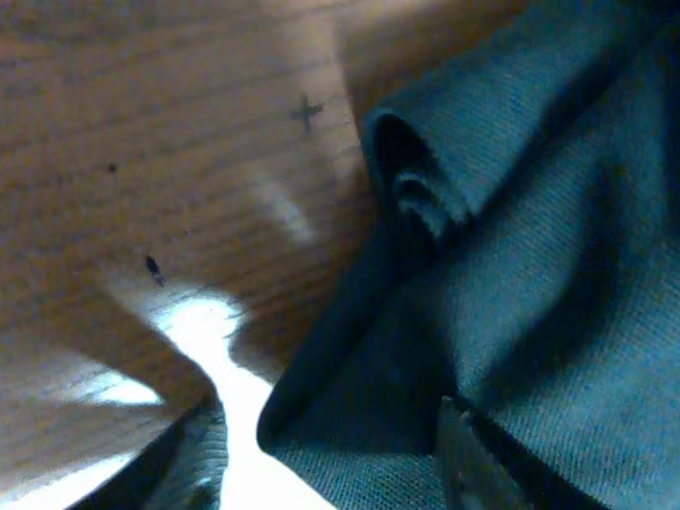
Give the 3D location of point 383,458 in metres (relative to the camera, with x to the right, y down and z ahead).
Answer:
(0.008, 0.039, 0.089)

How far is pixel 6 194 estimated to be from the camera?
6.6cm

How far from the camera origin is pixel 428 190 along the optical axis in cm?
8.8

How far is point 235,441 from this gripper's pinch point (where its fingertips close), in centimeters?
2.3

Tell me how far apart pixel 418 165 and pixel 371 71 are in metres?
0.019

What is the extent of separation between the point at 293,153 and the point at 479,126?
0.111ft

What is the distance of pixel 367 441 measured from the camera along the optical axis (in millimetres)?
89

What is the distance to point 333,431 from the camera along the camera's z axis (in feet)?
0.292

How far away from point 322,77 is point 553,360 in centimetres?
6.9

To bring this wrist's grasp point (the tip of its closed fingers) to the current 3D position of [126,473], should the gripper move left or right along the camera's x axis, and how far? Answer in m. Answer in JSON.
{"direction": "left", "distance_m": 0.027}

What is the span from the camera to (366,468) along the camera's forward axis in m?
0.088

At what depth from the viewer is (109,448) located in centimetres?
8.8

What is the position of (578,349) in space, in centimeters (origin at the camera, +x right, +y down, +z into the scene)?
(4.6, 1.8, 8.9)

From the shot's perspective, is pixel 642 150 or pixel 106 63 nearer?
pixel 106 63

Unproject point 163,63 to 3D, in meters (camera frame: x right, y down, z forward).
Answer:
(-0.027, -0.029, 0.069)

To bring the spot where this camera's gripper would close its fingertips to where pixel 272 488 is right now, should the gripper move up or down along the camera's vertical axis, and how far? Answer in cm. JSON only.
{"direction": "down", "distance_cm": 2.3}

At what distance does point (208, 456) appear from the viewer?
0.266ft

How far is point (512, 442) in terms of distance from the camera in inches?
2.90

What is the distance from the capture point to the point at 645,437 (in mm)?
98

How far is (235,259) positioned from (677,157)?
0.089 metres

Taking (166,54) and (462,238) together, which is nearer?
(166,54)

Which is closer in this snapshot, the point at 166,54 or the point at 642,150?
the point at 166,54

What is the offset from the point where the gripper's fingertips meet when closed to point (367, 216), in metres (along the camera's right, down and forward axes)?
(0.008, -0.042, 0.001)
